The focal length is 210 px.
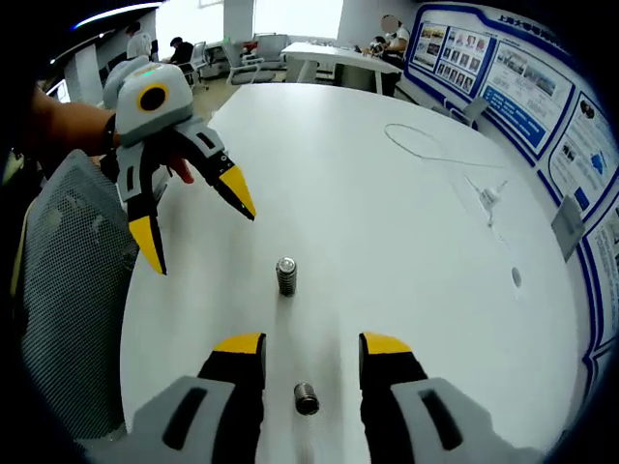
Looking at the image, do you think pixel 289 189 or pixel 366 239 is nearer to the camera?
pixel 366 239

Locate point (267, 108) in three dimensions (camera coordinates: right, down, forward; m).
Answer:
(-0.109, -0.312, 0.404)

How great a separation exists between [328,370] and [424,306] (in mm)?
125

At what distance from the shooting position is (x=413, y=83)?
8.760 ft

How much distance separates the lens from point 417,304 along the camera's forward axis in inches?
7.76

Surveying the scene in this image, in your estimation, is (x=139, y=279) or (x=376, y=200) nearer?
(x=139, y=279)

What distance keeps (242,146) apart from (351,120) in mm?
255

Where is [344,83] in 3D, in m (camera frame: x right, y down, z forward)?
(0.411, -2.042, 2.069)

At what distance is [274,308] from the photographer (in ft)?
0.601

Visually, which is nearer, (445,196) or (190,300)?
(190,300)

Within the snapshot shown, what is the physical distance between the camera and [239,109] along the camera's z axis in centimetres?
39.9

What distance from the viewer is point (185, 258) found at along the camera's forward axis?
0.197 m

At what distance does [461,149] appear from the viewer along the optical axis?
439 mm

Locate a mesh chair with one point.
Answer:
(68, 320)

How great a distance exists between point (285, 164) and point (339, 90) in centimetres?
46.7

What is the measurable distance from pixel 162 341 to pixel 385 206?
31.7 centimetres

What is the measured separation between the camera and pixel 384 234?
0.793ft

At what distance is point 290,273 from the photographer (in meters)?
0.147
